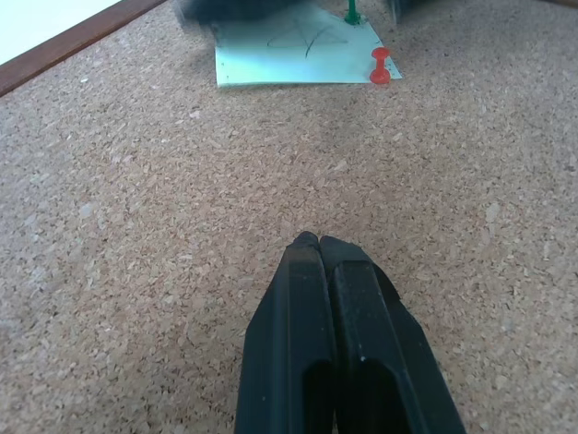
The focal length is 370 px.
How much farther from the camera is point (520, 29) than point (68, 138)? Answer in a sentence.
Relative to point (68, 138), point (520, 29) is further back by 3.1 cm.
How much farther from the camera is point (18, 103) than point (60, 171)? Answer in a sentence.
Relative to point (60, 171), point (18, 103) is further back by 2.3 cm.
How much farther from the camera is point (100, 161) than point (73, 316)? Answer in a sentence.
Relative to point (73, 316), point (100, 161) is further back by 3.2 cm.
For this image, determine the depth of point (188, 162). Answer in a sentence.
Point (188, 162) sits 12.9 cm from the camera.
